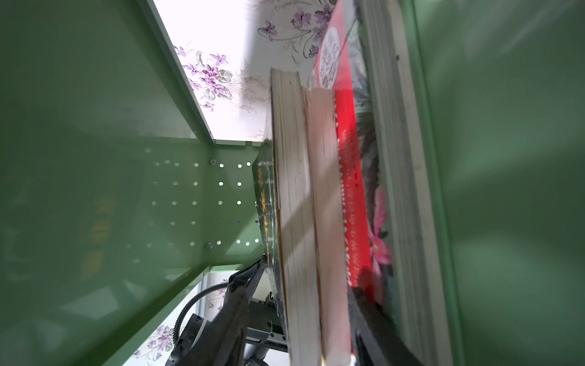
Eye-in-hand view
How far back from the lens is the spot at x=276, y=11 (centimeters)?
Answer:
Roughly 25.8 centimeters
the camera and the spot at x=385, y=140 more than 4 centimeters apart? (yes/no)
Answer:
Yes
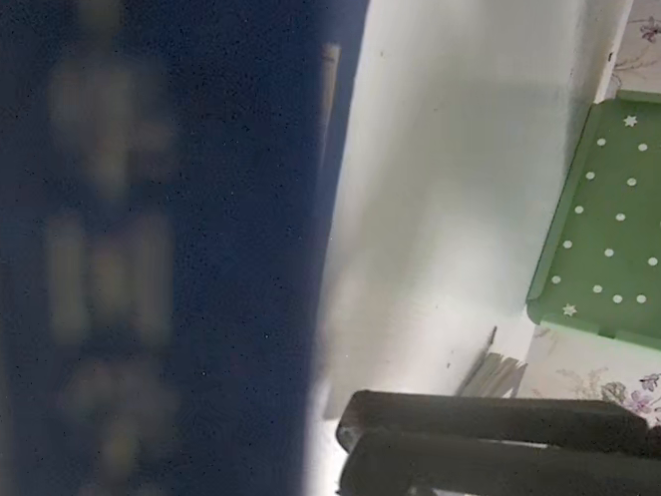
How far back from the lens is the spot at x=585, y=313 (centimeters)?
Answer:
Roughly 58.0 centimeters
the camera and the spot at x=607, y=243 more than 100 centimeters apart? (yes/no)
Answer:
No
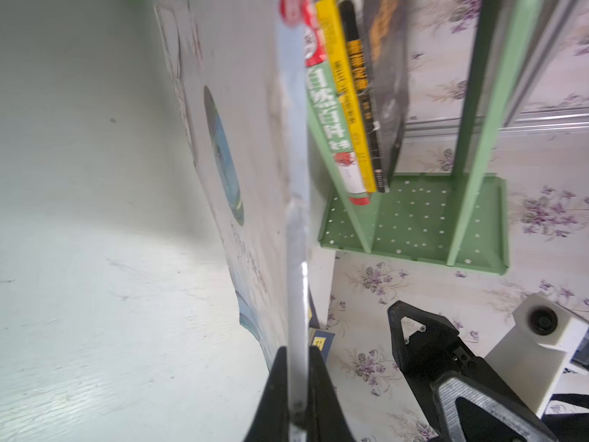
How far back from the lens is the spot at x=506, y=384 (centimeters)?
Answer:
Roughly 20.4 centimeters
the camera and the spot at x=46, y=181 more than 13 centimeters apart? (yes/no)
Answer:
Yes
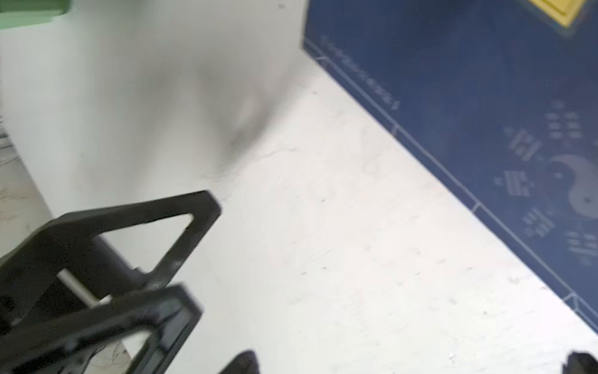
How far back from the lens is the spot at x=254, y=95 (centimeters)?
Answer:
Roughly 26.9 centimeters
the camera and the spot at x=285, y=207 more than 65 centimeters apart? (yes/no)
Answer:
No
